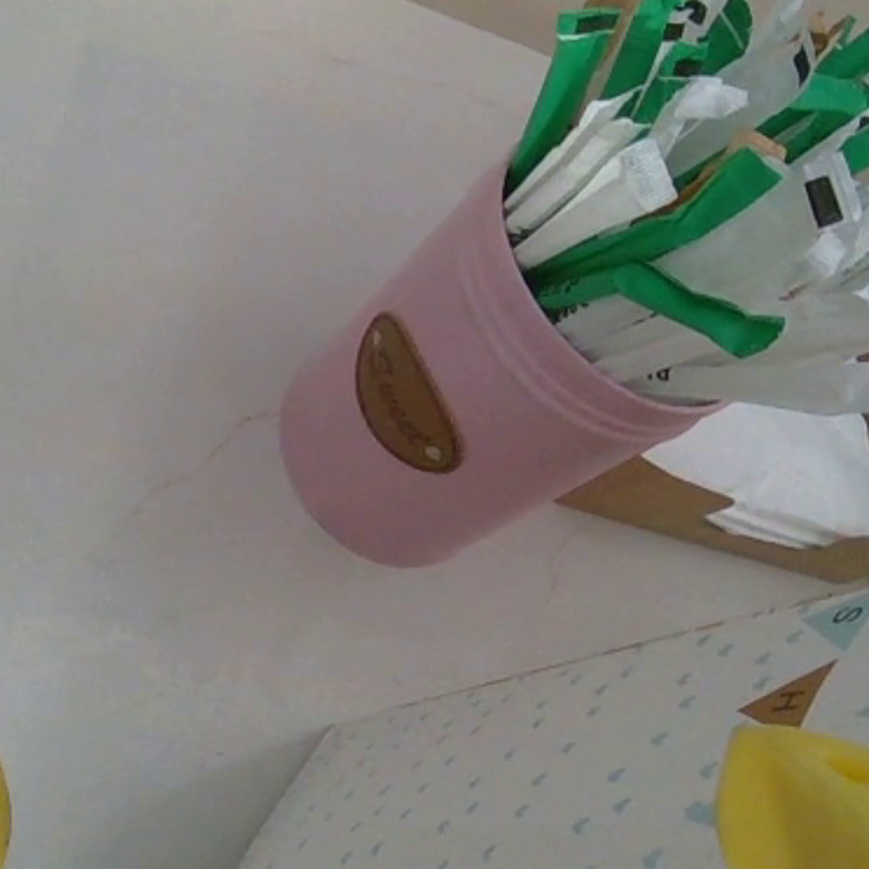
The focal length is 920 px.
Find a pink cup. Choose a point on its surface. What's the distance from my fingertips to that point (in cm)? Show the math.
Where the fingertips would meet: pixel (362, 775), depth ≈ 9.4 cm
Pink cup: pixel (447, 412), depth ≈ 29.1 cm
Ahead = object depth − fingertip depth = 29.1 − 9.4 = 19.7 cm
Right of the fingertips ≈ 3.0 cm
Down from the fingertips ≈ -4.1 cm
Distance = √(ahead² + right² + down²) = √(19.7² + 3.0² + (-4.1)²) = 20.3 cm
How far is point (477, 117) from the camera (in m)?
0.527
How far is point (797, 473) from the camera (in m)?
0.459
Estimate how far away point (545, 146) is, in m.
0.252
